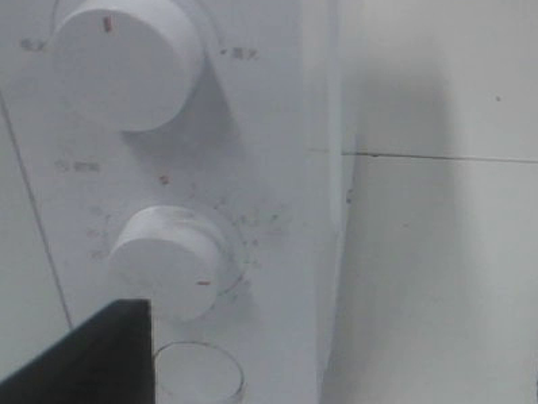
The approach-axis offset between the TCP and the microwave at (x=522, y=161) is 357 mm.
Laterally, the microwave at (x=522, y=161) lies away from the gripper tips by 135 mm to the right.
